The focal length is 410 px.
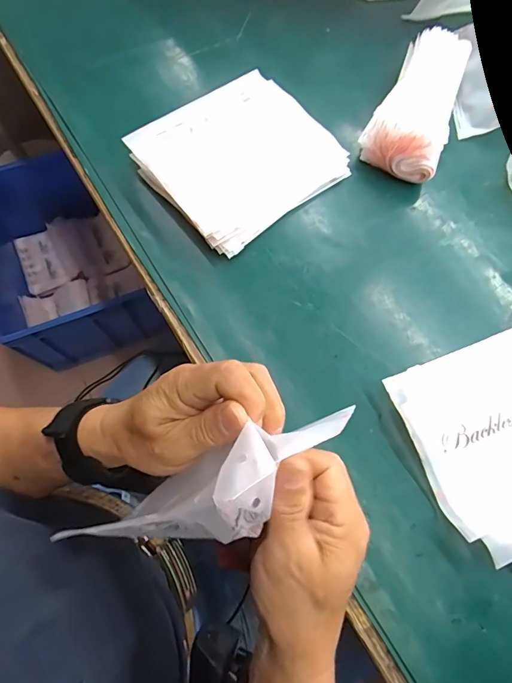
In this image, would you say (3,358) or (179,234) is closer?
(179,234)

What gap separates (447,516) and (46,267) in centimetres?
124.6

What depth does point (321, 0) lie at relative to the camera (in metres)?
0.560

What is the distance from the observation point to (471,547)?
35.1 centimetres

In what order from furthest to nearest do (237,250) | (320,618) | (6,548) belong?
(237,250) > (6,548) > (320,618)

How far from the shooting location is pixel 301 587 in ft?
0.732

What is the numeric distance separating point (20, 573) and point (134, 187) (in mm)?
375

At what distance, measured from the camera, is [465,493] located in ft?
1.131

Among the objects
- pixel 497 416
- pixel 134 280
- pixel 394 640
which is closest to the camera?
pixel 394 640

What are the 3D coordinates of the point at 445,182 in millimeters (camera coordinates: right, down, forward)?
(226, -189, 483)

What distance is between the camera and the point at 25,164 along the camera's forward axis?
41.39 inches

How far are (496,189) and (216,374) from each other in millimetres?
441

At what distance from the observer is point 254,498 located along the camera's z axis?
208mm

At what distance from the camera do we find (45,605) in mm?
226

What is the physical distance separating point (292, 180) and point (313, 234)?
7.2 cm

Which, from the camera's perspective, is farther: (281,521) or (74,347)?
(74,347)

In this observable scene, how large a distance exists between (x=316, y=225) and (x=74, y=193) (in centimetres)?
98.4

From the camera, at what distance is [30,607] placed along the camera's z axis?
0.713 feet

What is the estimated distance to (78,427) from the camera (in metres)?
0.292

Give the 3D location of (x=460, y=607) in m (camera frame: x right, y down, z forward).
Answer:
(0.167, 0.217, 0.331)

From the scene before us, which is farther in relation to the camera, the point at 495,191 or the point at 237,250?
the point at 495,191

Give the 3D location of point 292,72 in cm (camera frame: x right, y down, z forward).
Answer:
(5.1, -37.4, 56.3)

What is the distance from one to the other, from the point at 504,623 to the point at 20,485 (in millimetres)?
405
